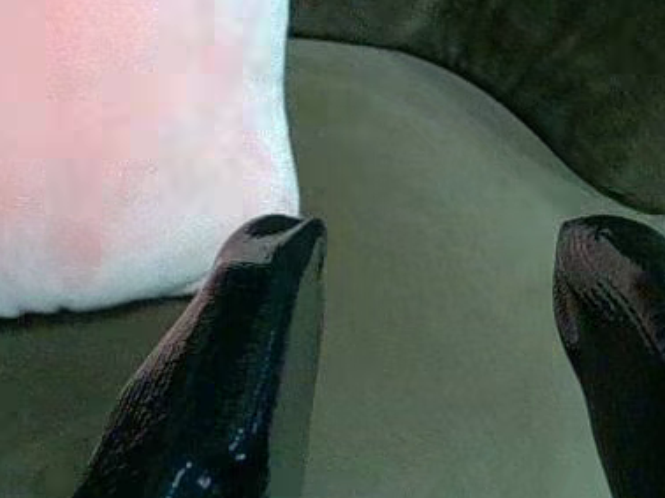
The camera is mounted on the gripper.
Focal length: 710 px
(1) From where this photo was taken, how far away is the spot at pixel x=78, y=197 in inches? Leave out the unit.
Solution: 13.0
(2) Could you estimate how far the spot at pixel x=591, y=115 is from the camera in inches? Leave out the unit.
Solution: 23.9
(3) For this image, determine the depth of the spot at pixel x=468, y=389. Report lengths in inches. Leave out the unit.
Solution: 18.8
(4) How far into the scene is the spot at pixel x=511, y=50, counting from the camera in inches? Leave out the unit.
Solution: 24.5
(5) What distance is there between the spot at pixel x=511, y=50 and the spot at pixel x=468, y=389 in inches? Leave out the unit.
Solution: 12.4
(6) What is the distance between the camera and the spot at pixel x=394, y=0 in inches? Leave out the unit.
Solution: 25.3
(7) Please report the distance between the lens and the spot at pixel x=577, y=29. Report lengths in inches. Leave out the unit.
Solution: 22.7
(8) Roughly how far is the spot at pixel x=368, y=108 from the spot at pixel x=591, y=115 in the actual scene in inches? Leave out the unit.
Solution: 7.7
